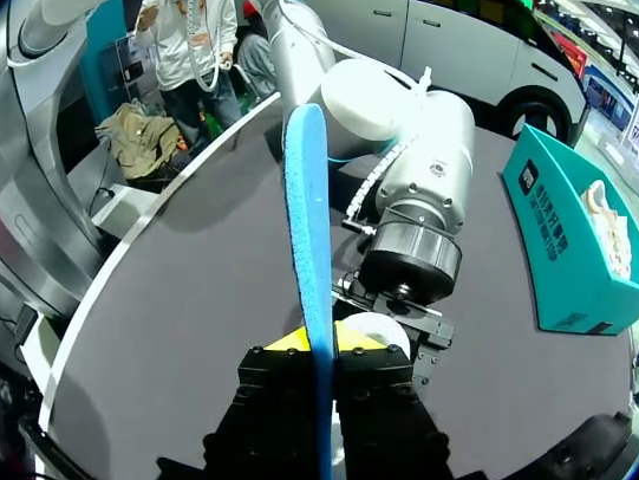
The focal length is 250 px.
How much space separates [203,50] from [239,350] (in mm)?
1284

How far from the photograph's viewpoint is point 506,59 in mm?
1325

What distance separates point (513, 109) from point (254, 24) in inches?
94.21

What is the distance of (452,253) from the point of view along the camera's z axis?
14.6 centimetres

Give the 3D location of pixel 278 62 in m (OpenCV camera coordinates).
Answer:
(-0.064, -0.266, 0.304)

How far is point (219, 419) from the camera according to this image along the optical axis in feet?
0.614

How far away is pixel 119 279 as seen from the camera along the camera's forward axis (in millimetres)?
283

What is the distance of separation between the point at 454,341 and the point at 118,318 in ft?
1.383

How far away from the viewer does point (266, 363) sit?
0.082 metres

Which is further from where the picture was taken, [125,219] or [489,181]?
[125,219]

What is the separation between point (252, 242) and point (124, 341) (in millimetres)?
225

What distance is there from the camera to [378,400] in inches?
2.58

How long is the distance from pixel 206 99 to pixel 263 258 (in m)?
1.142

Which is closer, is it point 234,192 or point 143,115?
point 234,192

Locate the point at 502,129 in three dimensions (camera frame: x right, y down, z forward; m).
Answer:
(1.862, -1.115, 1.864)

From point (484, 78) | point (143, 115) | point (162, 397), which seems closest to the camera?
point (162, 397)

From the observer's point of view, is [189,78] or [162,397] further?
[189,78]

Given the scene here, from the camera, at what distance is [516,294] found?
26.6 centimetres

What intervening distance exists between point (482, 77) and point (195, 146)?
2422 mm

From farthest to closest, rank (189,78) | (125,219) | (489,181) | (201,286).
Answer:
(189,78), (125,219), (489,181), (201,286)

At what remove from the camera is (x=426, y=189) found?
205 millimetres

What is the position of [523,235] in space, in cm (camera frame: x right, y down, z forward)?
(35.1, -0.4, 32.6)

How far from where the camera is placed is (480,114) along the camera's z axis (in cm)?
185.9
